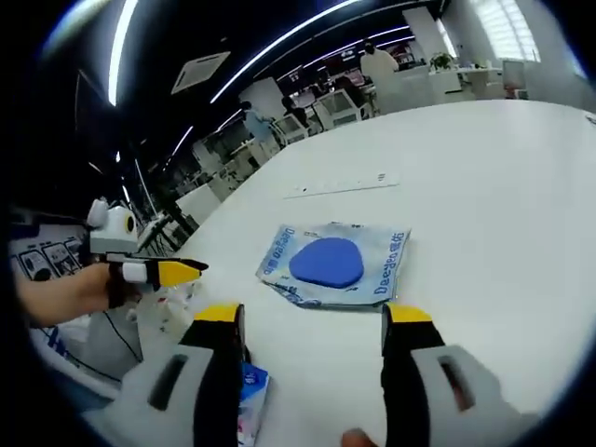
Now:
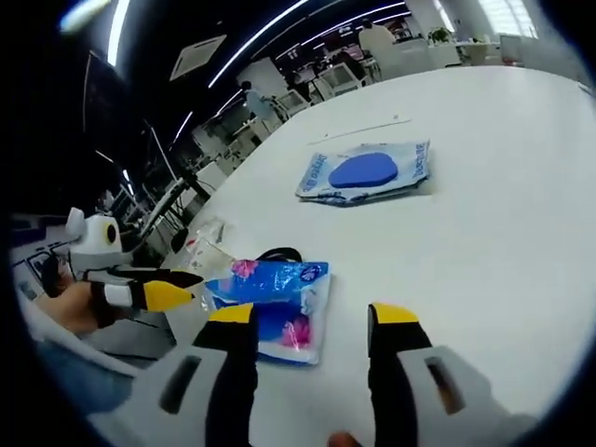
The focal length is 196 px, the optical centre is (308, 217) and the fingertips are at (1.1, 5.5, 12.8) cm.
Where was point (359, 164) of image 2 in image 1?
[324, 252]
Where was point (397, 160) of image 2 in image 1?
[365, 255]
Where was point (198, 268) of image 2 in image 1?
[166, 334]
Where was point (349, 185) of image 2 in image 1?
[308, 280]
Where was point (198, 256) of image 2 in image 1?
[165, 323]
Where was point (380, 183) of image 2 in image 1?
[341, 286]
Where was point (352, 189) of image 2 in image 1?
[310, 287]
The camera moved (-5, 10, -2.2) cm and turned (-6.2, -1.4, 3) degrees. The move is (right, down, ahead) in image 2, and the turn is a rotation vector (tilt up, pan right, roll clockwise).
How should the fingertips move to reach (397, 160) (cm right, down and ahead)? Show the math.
Match in image 1: (365, 255)
Lens distortion: too large to triangulate
Depth ≈ 25.3 cm
Right of the camera ≈ 12.7 cm
Down from the camera ≈ -8.1 cm
Offset = (right, down, depth) - fingertips = (12.7, -8.1, 25.3) - (1.1, 5.5, 12.8) = (11.6, -13.6, 12.5) cm
Between the fingers? no
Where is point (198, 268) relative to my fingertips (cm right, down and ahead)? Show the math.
Match in image 1: (166, 334)
Lens distortion: too large to triangulate
Depth ≈ 26.3 cm
Right of the camera ≈ -17.1 cm
Down from the camera ≈ 8.0 cm
Offset = (right, down, depth) - fingertips = (-17.1, 8.0, 26.3) - (1.1, 5.5, 12.8) = (-18.2, 2.5, 13.5) cm
Between the fingers? no
